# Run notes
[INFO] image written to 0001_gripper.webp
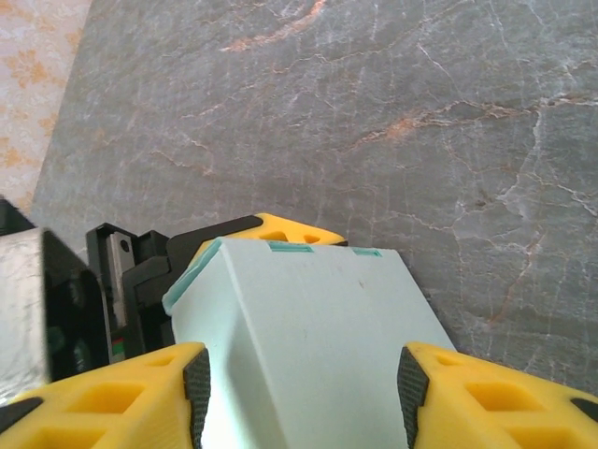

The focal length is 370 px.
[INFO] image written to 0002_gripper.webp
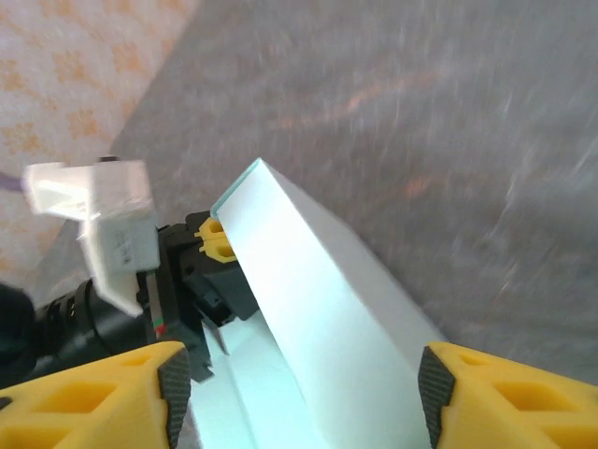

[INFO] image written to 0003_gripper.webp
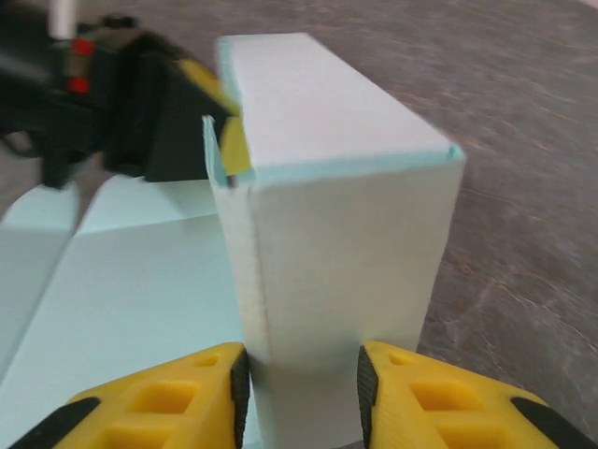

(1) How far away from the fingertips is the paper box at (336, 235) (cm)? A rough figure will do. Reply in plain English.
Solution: The gap is 4 cm.
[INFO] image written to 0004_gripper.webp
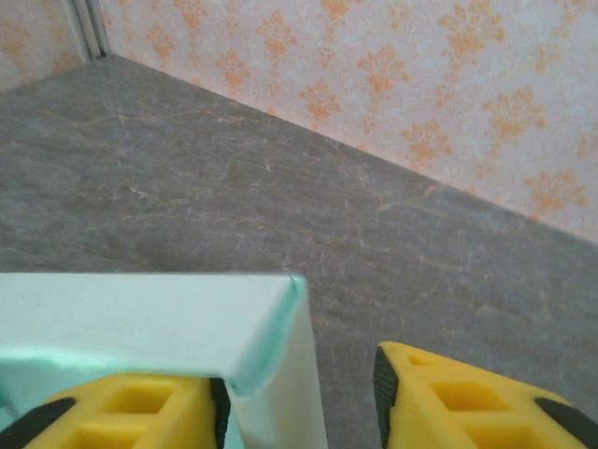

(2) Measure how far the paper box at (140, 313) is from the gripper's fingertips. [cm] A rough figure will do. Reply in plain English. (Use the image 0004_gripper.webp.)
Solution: 4 cm, roughly.
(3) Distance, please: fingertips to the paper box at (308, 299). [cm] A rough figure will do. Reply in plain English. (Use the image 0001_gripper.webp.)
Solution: approx 3 cm
